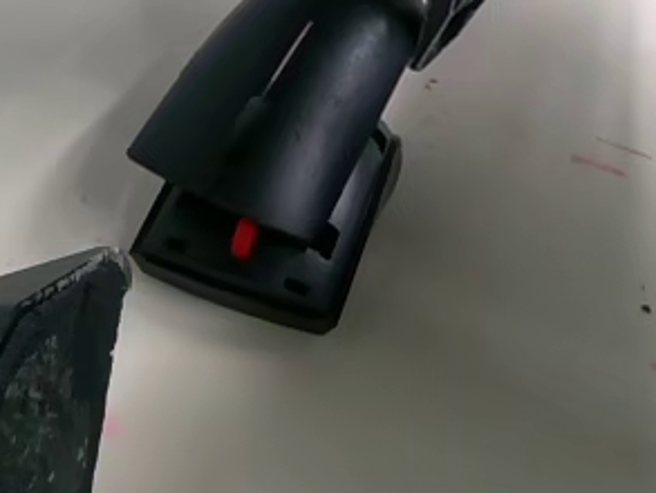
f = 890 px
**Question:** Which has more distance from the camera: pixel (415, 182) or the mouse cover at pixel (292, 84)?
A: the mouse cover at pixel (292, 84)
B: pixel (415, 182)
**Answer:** B

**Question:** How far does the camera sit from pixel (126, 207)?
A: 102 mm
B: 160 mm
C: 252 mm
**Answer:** C

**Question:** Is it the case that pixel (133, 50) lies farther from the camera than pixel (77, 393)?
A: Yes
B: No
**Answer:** A

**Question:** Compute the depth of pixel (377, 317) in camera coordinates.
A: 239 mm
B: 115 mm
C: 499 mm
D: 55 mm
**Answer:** A

